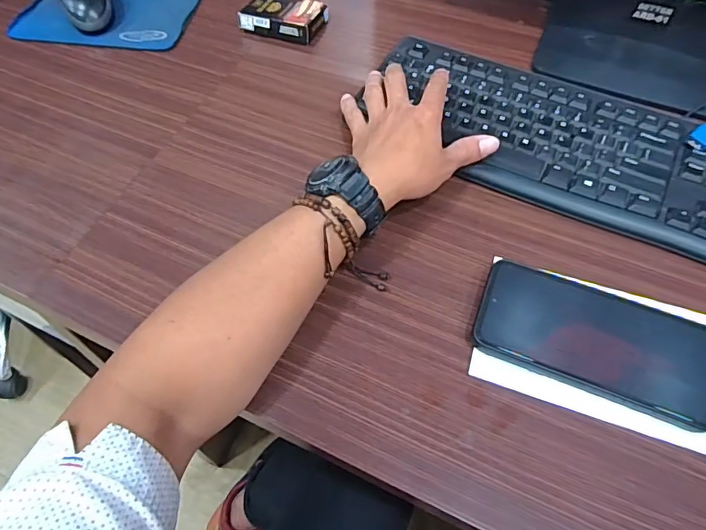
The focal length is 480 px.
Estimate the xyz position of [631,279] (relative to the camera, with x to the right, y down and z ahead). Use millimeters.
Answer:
(223, 12, 409)

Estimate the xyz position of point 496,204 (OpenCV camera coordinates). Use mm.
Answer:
(128, -55, 448)

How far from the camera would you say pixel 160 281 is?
0.395 m

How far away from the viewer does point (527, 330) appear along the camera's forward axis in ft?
1.210

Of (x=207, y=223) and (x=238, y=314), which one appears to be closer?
(x=238, y=314)

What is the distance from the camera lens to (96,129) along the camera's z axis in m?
0.478

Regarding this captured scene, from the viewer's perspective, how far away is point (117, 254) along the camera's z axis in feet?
1.316

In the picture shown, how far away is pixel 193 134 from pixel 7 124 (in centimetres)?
20.0

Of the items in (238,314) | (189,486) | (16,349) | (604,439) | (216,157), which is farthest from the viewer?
(16,349)

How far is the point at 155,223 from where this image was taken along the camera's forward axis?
421mm

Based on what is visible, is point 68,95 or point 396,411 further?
point 68,95

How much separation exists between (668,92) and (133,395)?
568 millimetres

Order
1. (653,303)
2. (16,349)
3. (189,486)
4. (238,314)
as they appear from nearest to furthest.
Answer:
(238,314) → (653,303) → (189,486) → (16,349)

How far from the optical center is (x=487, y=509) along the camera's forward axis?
315 millimetres

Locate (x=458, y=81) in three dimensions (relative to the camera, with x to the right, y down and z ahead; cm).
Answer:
(10.6, -18.6, 50.2)

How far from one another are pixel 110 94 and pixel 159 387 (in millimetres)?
379

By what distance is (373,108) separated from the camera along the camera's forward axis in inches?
17.39

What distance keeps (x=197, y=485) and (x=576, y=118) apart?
0.953 metres

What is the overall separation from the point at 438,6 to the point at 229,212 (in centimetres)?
41.2

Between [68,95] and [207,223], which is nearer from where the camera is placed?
[207,223]

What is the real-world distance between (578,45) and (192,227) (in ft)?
1.524

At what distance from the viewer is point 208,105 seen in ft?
1.651

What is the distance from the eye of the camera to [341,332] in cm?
37.3
